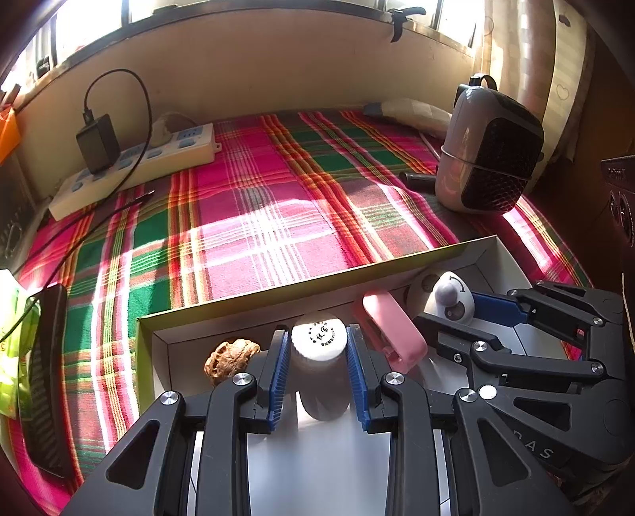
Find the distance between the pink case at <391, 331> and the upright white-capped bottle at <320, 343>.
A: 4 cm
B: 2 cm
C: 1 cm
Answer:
A: 4 cm
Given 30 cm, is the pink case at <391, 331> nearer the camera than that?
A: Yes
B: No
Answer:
A: Yes
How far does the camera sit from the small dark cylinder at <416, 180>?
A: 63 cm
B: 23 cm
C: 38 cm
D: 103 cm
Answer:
B: 23 cm
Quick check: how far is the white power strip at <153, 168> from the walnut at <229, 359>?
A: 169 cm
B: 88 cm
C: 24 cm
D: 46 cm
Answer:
C: 24 cm
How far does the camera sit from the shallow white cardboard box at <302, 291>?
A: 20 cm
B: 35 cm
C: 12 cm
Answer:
C: 12 cm
